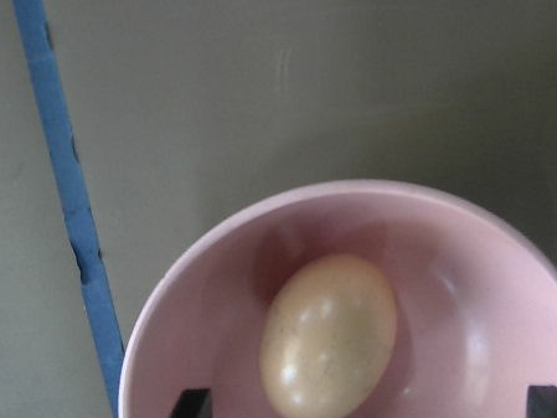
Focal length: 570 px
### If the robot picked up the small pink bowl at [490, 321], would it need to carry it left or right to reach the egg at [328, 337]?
left

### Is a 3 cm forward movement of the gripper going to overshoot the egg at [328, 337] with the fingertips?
yes

